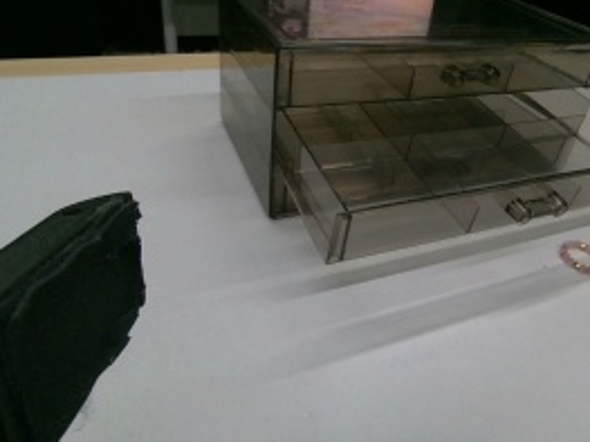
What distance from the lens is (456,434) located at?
0.19m

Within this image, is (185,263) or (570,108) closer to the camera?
(185,263)

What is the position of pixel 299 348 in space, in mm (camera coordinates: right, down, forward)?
(3, 58, 222)

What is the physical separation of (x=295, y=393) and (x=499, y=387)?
3.55 inches

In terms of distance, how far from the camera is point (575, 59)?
0.971 ft

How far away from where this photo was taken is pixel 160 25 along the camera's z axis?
1.60m

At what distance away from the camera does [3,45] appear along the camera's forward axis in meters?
1.52

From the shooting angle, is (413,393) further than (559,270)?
No

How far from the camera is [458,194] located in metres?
0.22

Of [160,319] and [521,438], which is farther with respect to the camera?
[160,319]

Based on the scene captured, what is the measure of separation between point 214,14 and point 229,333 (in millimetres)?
1490

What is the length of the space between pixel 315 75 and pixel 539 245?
17.1 centimetres

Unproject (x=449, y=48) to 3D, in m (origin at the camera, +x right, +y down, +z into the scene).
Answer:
(0.085, -0.095, 0.257)

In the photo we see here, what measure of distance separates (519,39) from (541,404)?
0.680 ft

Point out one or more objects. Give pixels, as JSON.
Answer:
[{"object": "ring", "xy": [582, 259]}]

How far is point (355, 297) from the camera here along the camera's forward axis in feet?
0.82

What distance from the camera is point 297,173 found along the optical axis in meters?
0.25

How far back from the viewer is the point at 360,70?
0.25 m
